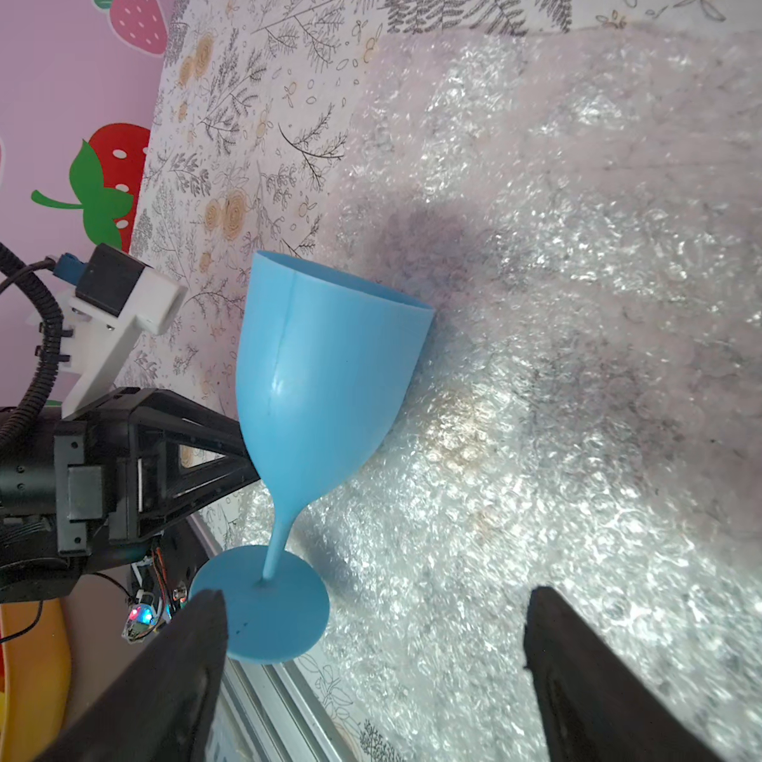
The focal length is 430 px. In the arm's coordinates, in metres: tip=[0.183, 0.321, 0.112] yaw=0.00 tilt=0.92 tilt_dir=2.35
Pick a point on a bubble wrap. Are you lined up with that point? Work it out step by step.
Bubble wrap: at (686, 228)
Spot straight below the gripper: (550, 540)
Error right in the picture ≈ 0.052 m
Error up in the picture ≈ 0.103 m
Picture right, in the arm's axes = (cos(yaw), sin(yaw)) = (cos(0.00), sin(0.00)) = (1.000, 0.000)
Picture up, in the arm's axes = (-sin(yaw), cos(yaw)) = (0.000, 1.000)
Move = error right × picture right + error up × picture up = 0.052 × (1.000, 0.000) + 0.103 × (0.000, 1.000) = (0.052, 0.103) m
Goal = tip + move = (0.183, 0.321) + (0.052, 0.103) = (0.235, 0.424) m
Distance to move = √(0.052² + 0.103²) = 0.115 m
Lined up (within 0.02 m)? 0.115 ≥ 0.02, so no
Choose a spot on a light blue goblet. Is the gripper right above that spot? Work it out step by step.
Light blue goblet: at (335, 331)
Spot straight below the gripper: (550, 540)
Error right in the picture ≈ -0.046 m
Error up in the picture ≈ 0.072 m
Picture right, in the arm's axes = (cos(yaw), sin(yaw)) = (cos(0.00), sin(0.00)) = (1.000, 0.000)
Picture up, in the arm's axes = (-sin(yaw), cos(yaw)) = (0.000, 1.000)
Move = error right × picture right + error up × picture up = -0.046 × (1.000, 0.000) + 0.072 × (0.000, 1.000) = (-0.046, 0.072) m
Goal = tip + move = (0.183, 0.321) + (-0.046, 0.072) = (0.137, 0.393) m
Distance to move = √((-0.046)² + 0.072²) = 0.085 m
Lined up (within 0.02 m)? 0.085 ≥ 0.02, so no
